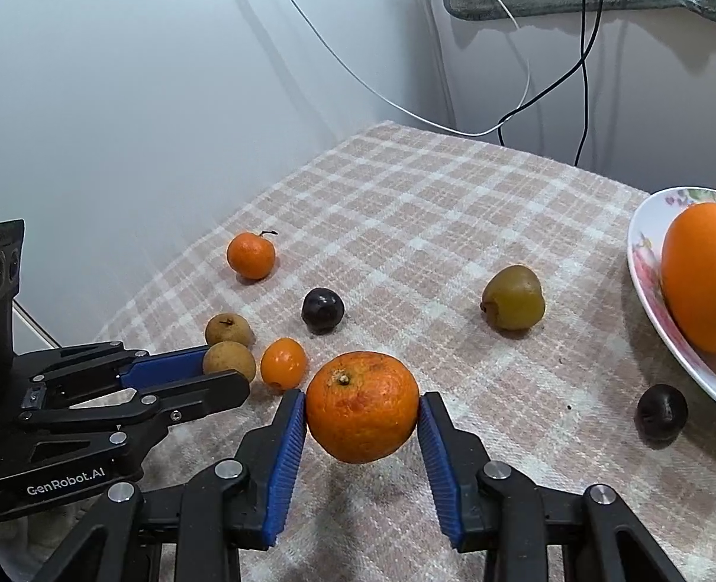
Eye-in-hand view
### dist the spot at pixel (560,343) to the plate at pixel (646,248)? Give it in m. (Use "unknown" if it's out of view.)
~0.074 m

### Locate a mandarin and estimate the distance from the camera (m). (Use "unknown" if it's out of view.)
(363,405), 0.103 m

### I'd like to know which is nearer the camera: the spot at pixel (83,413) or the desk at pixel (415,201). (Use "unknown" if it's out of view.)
the spot at pixel (83,413)

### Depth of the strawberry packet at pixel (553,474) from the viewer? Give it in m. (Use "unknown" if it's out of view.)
unknown

